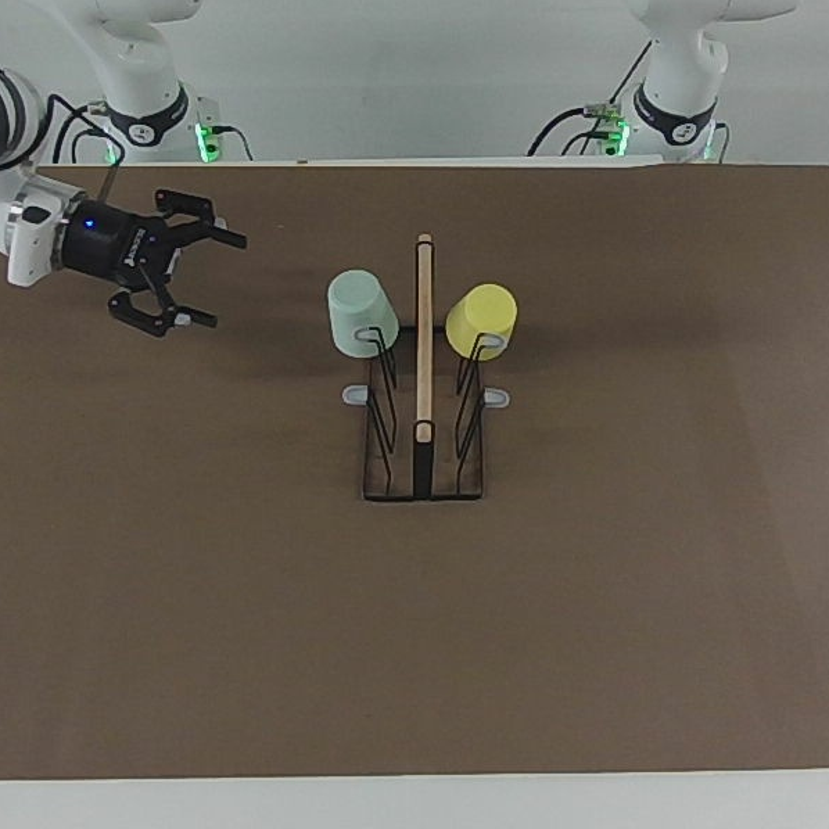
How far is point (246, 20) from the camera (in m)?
1.74
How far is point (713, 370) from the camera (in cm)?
104.8
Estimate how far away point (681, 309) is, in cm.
110.4
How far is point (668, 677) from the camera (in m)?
0.84
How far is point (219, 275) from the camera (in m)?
1.13
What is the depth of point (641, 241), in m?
1.17
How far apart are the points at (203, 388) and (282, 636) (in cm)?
31.4
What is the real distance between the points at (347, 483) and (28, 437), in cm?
37.4
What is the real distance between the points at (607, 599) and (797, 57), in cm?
146.0
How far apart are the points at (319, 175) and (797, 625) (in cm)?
83.4
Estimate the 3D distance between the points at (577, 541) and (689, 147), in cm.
72.0
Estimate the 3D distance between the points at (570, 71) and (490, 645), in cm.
137.7
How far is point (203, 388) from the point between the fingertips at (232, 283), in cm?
19.3
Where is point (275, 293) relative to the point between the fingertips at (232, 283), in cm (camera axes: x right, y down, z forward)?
0.7, 0.0, 22.3
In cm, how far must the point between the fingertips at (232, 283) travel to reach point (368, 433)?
24.0
